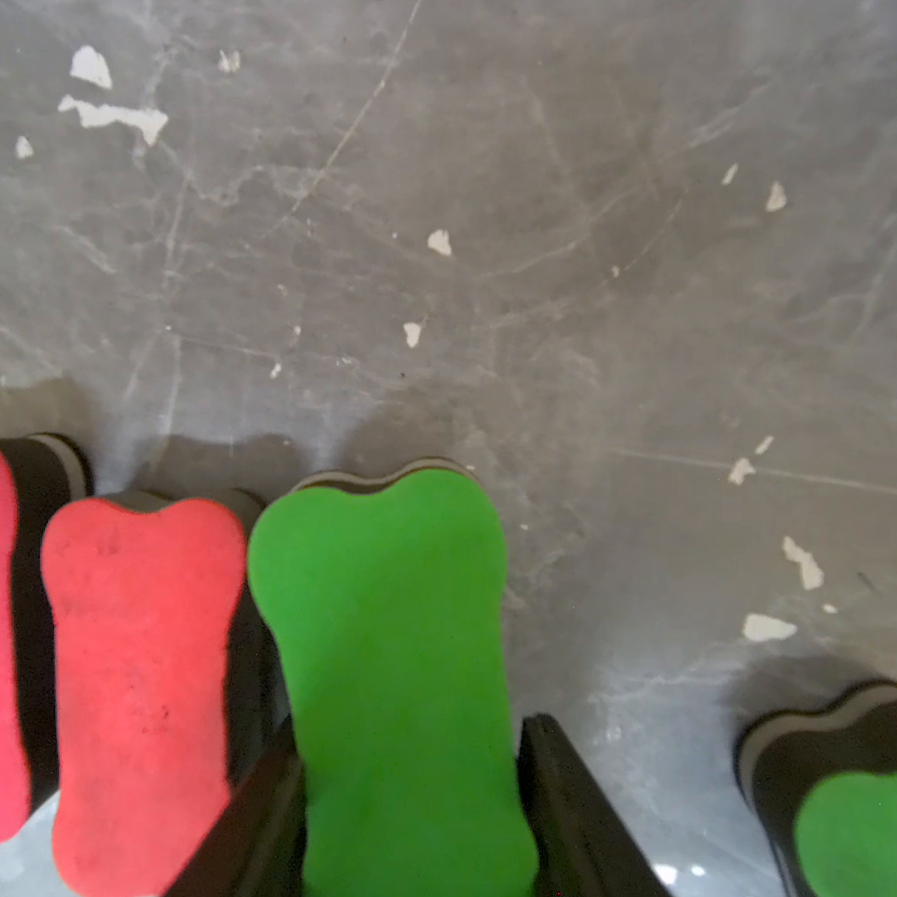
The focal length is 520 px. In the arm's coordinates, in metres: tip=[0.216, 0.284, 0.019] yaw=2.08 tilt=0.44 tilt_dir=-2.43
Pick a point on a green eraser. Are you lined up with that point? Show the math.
Green eraser: pixel (397, 660)
Spot straight below the gripper: (413, 743)
Error right in the picture ≈ -0.001 m
Error up in the picture ≈ 0.021 m
Picture right, in the arm's axes = (cos(yaw), sin(yaw)) = (cos(2.08), sin(2.08)) = (-0.487, 0.873)
Picture up, in the arm's axes = (-sin(yaw), cos(yaw)) = (-0.873, -0.487)
Move = error right · picture right + error up · picture up = -0.001 · (-0.487, 0.873) + 0.021 · (-0.873, -0.487) = (-0.018, -0.011) m
New position = tip + move = (0.216, 0.284) + (-0.018, -0.011) = (0.198, 0.273) m
Distance to move = √((-0.018)² + (-0.011)²) = 0.021 m
Lined up (within 0.02 m)? 0.021 ≥ 0.02, so no
